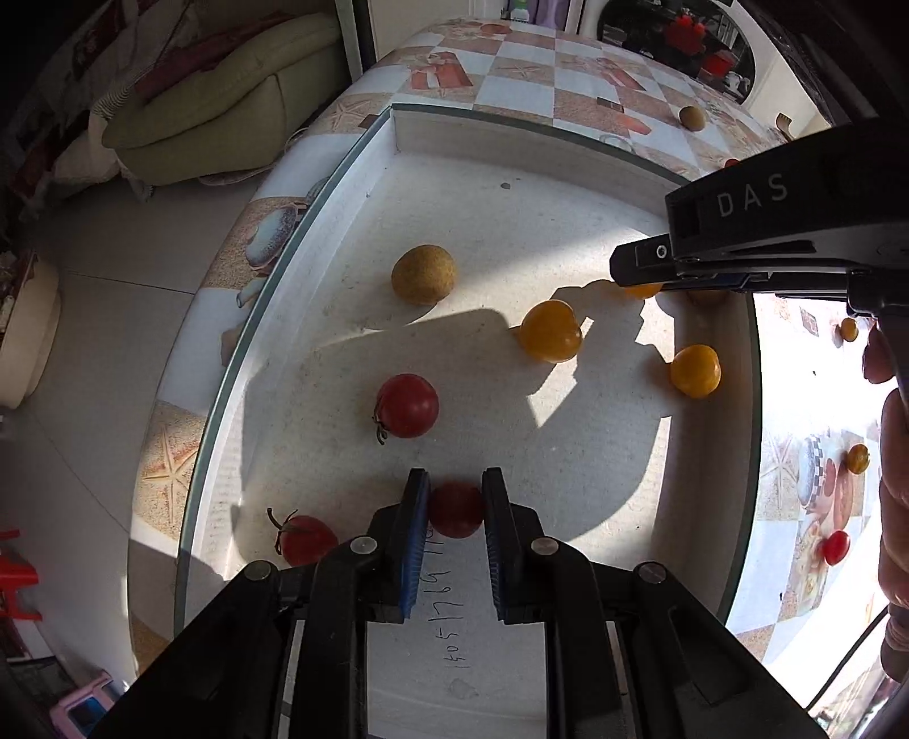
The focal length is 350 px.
Moving your eyes upward from the bottom of the picture, which do you hit first: the tan round fruit located at (x=424, y=274) or the red cherry tomato located at (x=454, y=509)?
Answer:
the red cherry tomato
Which of the red cherry tomato located at (x=454, y=509) or the tan round fruit located at (x=424, y=274) has the larger y coordinate if y increases downward in the image?
Answer:
the red cherry tomato
